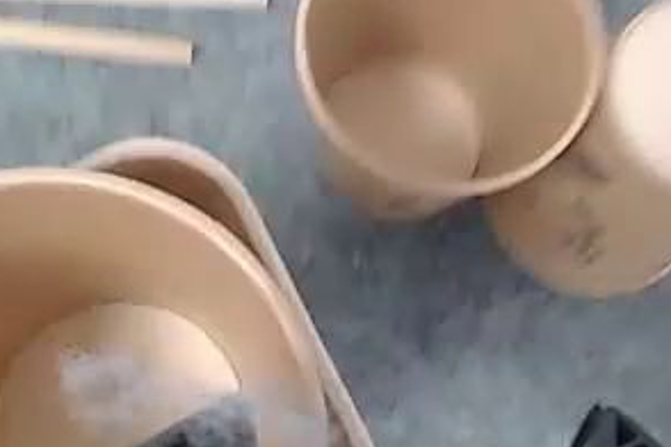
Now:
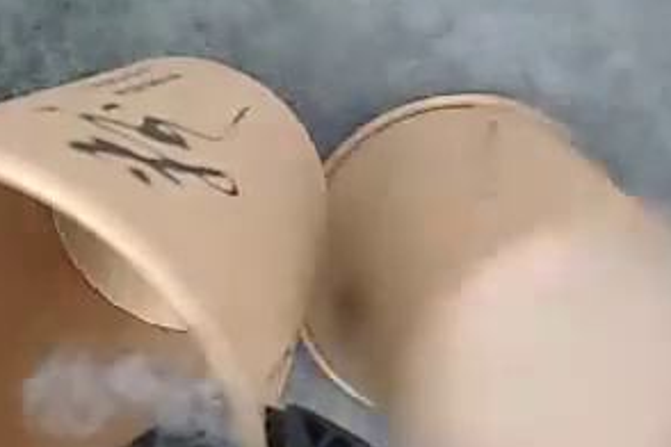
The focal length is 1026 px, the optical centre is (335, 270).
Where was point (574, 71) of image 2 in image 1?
out of view
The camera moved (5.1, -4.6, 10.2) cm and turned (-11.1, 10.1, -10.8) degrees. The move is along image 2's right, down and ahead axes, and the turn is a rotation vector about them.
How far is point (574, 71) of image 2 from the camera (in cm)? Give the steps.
Match in image 1: out of view, so can't triangulate
Estimated depth ≈ 24.5 cm
